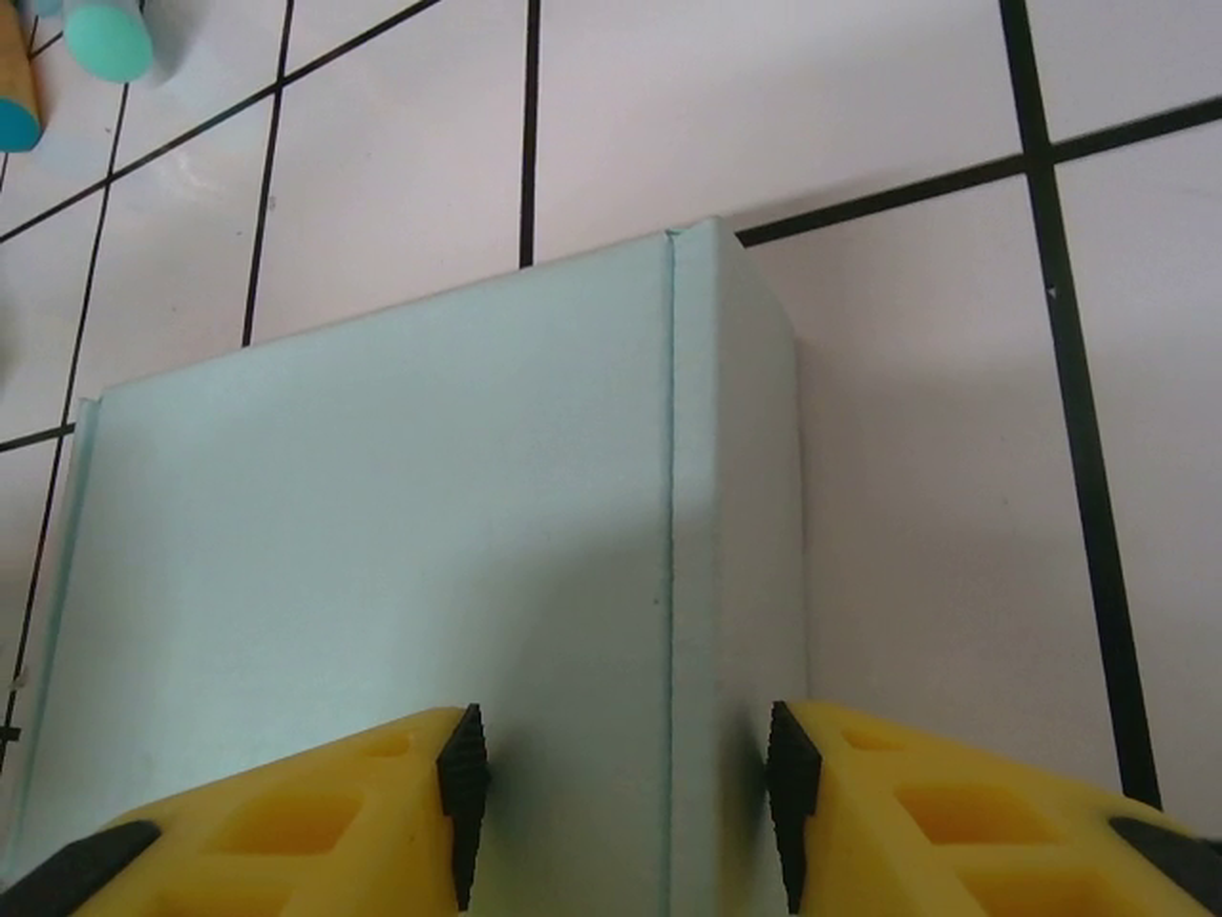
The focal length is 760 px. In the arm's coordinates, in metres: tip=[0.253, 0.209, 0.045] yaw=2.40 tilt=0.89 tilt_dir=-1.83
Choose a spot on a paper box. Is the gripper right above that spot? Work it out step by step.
Paper box: at (382, 554)
Where the gripper would land: (627, 745)
Offset right in the image ≈ -0.037 m
Offset up in the image ≈ 0.027 m
Image right, in the arm's axes = (cos(yaw), sin(yaw)) = (cos(2.40), sin(2.40)) = (-0.737, 0.675)
Image up, in the arm's axes = (-sin(yaw), cos(yaw)) = (-0.675, -0.737)
Move = offset right * image right + offset up * image up = -0.037 * (-0.737, 0.675) + 0.027 * (-0.675, -0.737) = (0.009, -0.045) m
Target = tip + move = (0.253, 0.209) + (0.009, -0.045) = (0.262, 0.164) m
Distance to move = sqrt(0.009^2 + (-0.045)^2) = 0.046 m
Lined up (within 0.02 m)? 0.046 >= 0.02, so no
